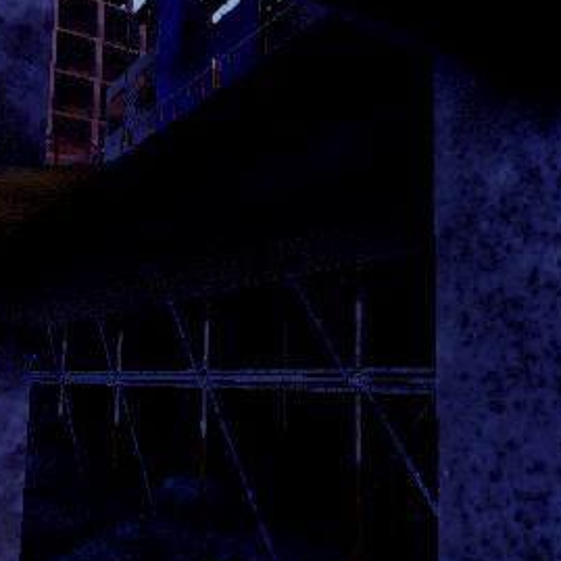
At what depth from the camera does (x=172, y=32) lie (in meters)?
25.8

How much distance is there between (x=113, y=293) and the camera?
7.71 feet

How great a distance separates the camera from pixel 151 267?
1831 millimetres

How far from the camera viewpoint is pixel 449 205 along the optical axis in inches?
27.1

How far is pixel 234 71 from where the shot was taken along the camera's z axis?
22370 millimetres

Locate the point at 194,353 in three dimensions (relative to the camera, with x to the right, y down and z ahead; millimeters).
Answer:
(-1743, 1633, 15532)

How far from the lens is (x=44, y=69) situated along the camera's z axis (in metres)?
5.00

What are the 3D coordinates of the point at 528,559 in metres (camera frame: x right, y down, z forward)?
(0.22, 0.25, 0.56)

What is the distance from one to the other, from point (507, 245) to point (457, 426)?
0.19 metres

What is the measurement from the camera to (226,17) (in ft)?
76.3

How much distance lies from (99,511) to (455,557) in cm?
1503

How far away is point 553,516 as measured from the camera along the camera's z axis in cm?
54

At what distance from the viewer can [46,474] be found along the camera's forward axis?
17.0 m

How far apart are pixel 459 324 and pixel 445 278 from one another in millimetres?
54

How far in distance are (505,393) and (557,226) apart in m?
0.16

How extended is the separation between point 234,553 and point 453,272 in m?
9.64

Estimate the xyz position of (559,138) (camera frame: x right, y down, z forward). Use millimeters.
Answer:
(256, -130, 572)
